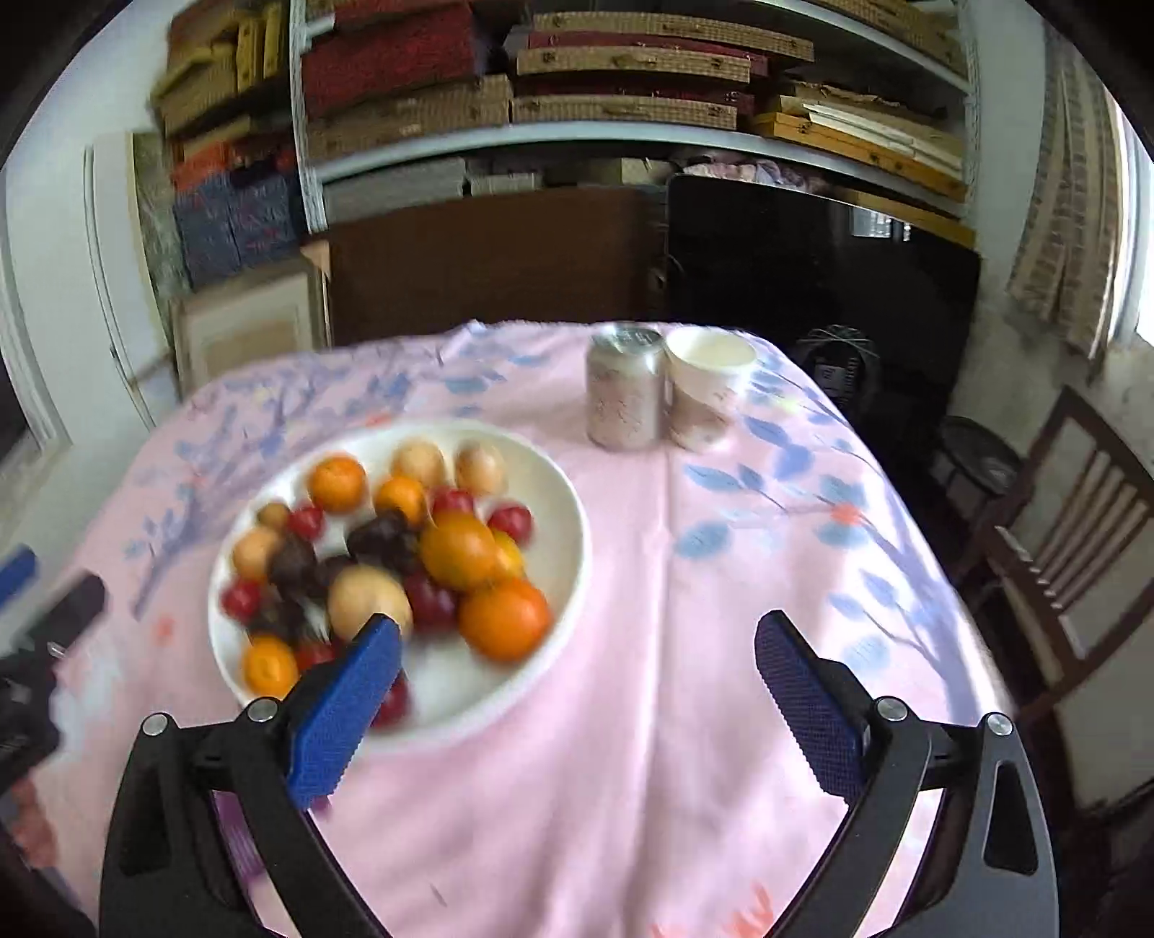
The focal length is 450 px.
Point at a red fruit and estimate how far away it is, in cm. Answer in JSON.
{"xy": [511, 516], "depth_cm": 27.0}
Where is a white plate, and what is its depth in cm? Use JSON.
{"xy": [462, 692], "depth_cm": 21.0}
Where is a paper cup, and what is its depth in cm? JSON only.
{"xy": [711, 363], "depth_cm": 32.7}
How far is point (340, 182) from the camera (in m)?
0.840
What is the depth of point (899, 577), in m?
0.240
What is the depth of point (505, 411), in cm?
40.8
